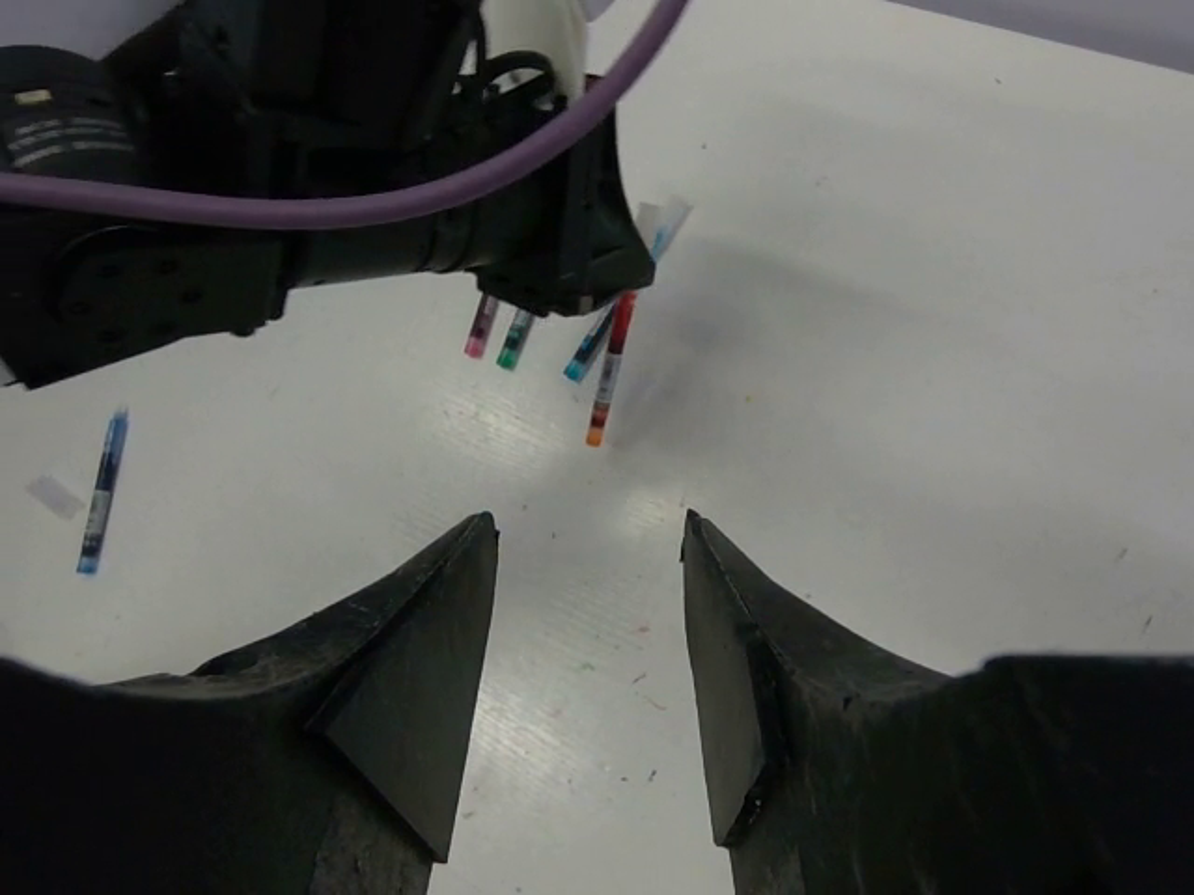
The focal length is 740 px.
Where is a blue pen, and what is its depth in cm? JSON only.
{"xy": [118, 429], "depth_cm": 53.0}
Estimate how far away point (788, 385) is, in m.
0.44
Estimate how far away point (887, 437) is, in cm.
42.4
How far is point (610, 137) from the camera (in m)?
0.31
